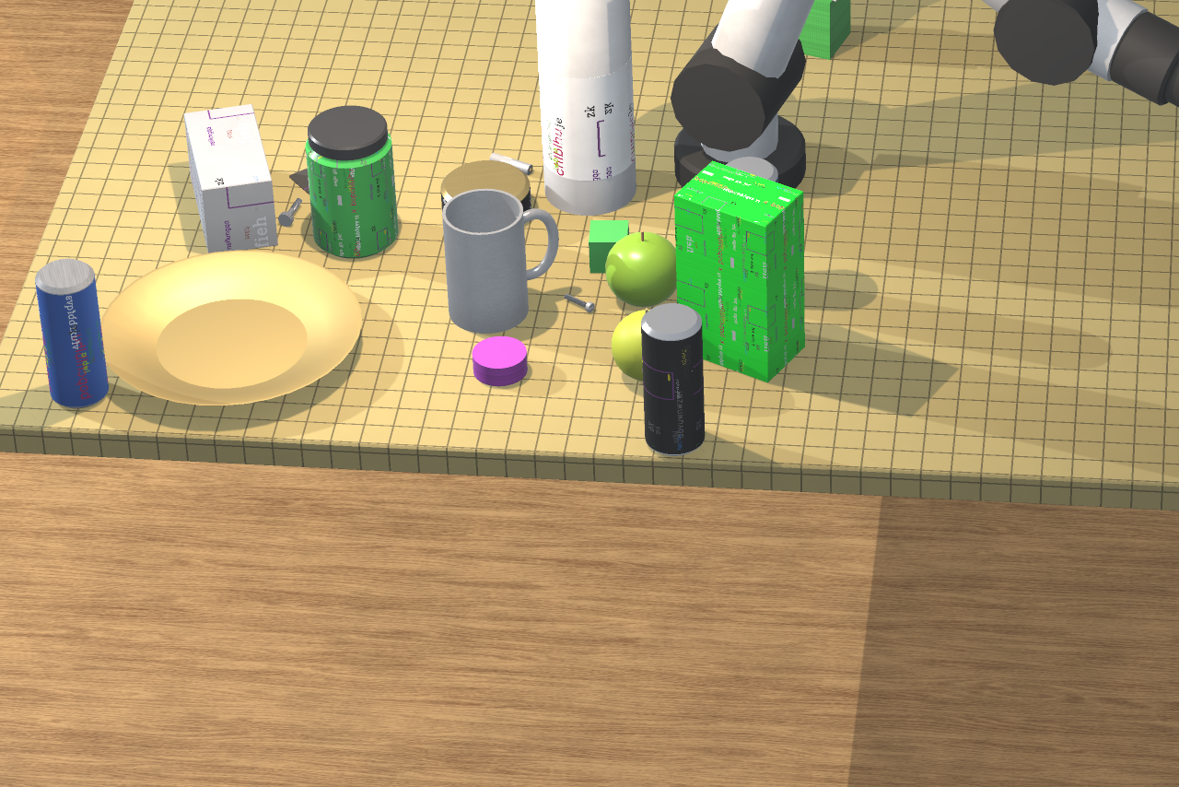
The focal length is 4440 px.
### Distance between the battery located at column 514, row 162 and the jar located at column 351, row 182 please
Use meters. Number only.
0.22

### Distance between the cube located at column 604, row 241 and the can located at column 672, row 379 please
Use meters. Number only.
0.30

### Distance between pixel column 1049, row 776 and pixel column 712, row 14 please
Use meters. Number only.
0.84

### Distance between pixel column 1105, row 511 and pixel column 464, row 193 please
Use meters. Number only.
1.04

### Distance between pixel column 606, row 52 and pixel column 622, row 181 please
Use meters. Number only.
0.15

